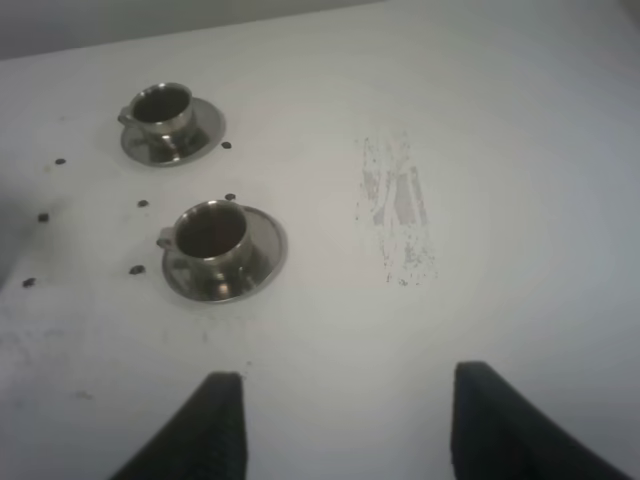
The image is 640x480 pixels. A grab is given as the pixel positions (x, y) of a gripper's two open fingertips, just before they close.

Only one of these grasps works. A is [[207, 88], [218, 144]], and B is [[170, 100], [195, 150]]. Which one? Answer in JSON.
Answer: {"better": "B", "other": "slips"}

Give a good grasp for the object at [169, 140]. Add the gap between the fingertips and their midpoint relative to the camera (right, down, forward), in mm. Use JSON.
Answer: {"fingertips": [[123, 148], [211, 111]], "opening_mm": 88, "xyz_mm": [-140, -107, 564]}

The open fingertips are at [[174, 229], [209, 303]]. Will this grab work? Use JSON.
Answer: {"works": true}

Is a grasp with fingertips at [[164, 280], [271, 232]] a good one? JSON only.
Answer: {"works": true}

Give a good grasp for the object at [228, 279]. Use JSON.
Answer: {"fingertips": [[165, 278], [269, 234]]}

